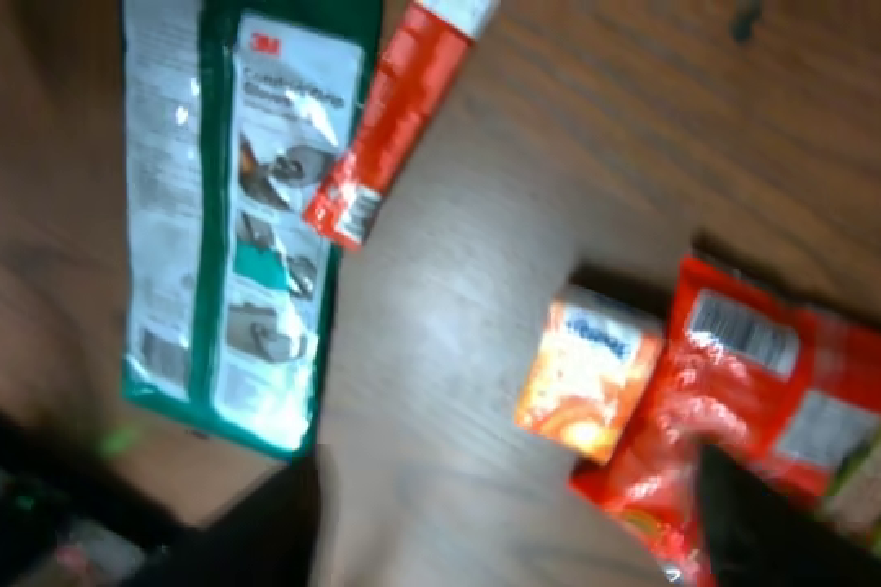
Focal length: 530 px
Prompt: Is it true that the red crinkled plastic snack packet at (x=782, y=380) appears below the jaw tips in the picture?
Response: No

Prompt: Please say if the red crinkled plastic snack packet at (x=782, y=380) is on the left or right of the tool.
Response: Right

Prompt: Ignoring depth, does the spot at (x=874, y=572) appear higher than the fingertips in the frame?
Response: No

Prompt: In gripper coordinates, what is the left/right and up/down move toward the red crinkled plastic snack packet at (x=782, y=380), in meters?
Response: 0.117 m right, 0.052 m down

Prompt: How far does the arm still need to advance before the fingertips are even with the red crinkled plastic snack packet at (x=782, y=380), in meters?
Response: 0.110 m

